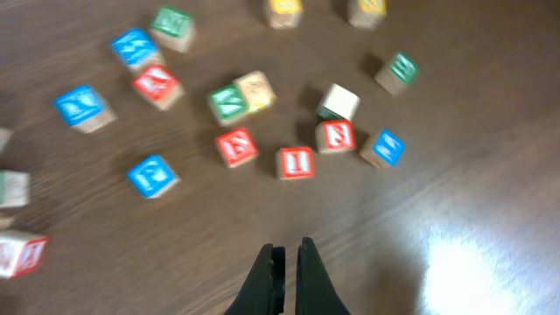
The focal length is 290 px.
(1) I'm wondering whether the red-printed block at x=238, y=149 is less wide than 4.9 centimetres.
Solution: yes
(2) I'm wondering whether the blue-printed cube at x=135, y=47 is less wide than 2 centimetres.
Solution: no
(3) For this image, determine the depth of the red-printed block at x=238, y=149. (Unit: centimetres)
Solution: I'd estimate 28.4 centimetres.
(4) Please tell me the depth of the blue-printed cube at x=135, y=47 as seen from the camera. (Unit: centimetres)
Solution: Depth: 27.8 centimetres.
